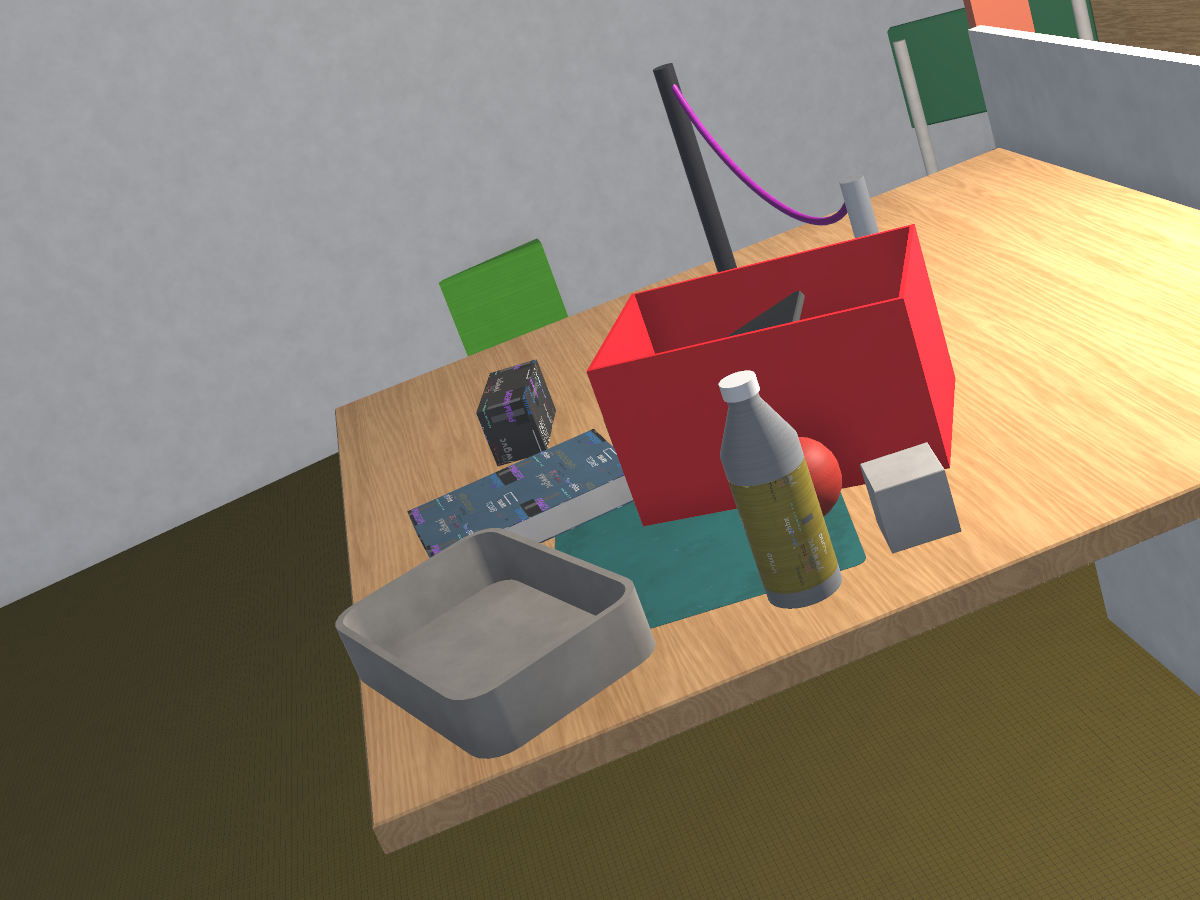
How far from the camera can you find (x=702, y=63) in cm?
475.3

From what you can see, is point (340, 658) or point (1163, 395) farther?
point (340, 658)

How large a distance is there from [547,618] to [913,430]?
37.1cm

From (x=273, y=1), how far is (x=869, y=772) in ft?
9.561

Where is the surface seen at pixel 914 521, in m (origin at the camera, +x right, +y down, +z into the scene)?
(0.262, 0.059, 1.247)

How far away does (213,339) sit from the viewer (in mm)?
4423

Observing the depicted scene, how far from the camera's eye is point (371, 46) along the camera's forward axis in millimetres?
4374

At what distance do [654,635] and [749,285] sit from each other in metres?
0.433

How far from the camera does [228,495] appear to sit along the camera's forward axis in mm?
4557

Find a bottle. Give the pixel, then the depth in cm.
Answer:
(775,498), 118.9 cm

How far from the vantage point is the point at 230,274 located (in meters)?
4.394

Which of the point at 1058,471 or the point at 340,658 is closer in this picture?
the point at 1058,471

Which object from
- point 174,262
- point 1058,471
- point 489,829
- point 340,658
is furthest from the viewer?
point 174,262

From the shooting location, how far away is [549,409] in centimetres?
180.0

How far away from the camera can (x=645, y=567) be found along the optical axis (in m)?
1.384

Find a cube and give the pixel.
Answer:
[910, 497]

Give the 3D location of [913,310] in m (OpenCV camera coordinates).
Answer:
(0.280, -0.125, 1.340)

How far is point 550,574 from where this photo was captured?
1366 mm

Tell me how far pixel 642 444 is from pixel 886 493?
27.3 cm
